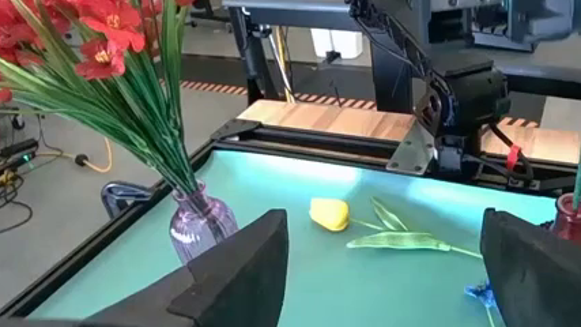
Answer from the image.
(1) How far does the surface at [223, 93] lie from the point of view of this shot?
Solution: 2961 millimetres
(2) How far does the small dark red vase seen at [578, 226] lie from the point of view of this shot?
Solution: 293 millimetres
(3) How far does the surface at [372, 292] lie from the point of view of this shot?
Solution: 422 millimetres
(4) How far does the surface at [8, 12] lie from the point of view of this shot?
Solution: 295 millimetres
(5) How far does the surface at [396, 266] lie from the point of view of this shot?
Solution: 442 millimetres
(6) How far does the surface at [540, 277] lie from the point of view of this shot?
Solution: 75 millimetres
